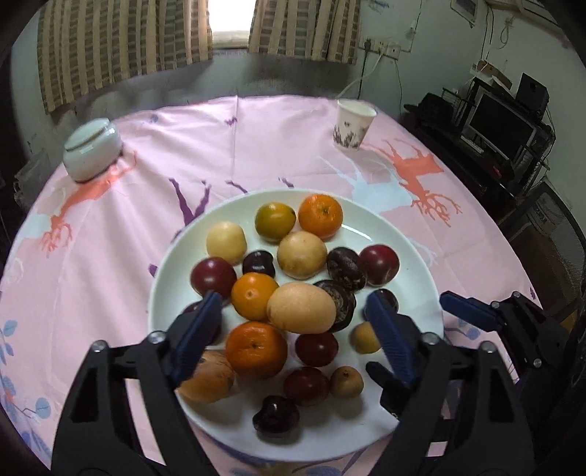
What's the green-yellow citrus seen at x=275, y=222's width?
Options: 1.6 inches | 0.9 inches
1.6 inches
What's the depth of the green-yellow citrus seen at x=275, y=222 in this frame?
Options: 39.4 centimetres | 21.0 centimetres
21.0 centimetres
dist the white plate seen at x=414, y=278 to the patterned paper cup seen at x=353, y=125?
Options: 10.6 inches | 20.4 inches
10.6 inches
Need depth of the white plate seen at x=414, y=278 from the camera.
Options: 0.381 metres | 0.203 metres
0.203 metres
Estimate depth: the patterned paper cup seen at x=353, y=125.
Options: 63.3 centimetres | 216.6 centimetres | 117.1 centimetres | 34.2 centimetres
34.2 centimetres
